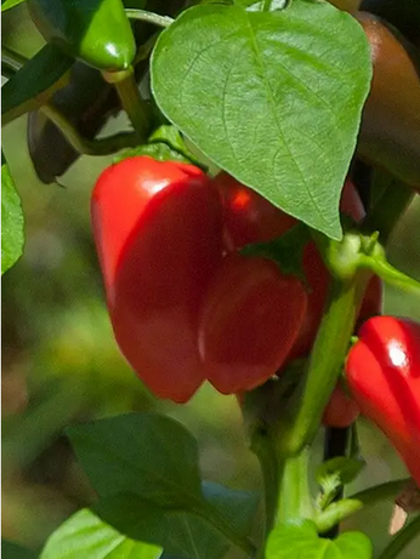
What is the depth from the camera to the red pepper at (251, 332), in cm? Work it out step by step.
Edge pixels: (235, 253), (235, 394)
Physical size across the view ≈ 3.7 cm
Size in the image = 394 - 253 = 141 px
Focal length ≈ 3410 px
Depth = focal length * physical size / size in the image = 3410 * 3.7 / 141 = 89.5 cm
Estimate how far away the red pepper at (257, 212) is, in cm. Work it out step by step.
Edge pixels: (223, 219), (295, 219)
Physical size across the view ≈ 1.9 cm
Size in the image = 295 - 223 = 72 px
Depth = focal length * physical size / size in the image = 3410 * 1.9 / 72 = 90.0 cm
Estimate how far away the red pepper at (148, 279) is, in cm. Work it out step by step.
Edge pixels: (153, 157), (163, 399)
Physical size across the view ≈ 6.5 cm
Size in the image = sqrt((163 - 153)^2 + (399 - 157)^2) = 242 px
Depth = focal length * physical size / size in the image = 3410 * 6.5 / 242 = 91.6 cm
